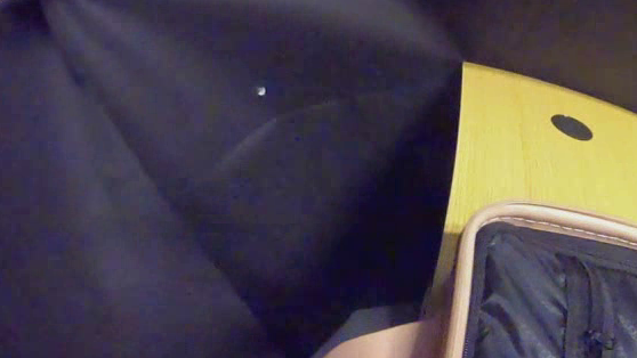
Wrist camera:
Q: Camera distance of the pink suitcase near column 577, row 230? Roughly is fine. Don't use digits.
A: Eighteen centimetres
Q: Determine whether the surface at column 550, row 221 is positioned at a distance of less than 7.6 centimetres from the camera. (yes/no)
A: No
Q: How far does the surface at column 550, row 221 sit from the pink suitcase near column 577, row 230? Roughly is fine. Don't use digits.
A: Two centimetres
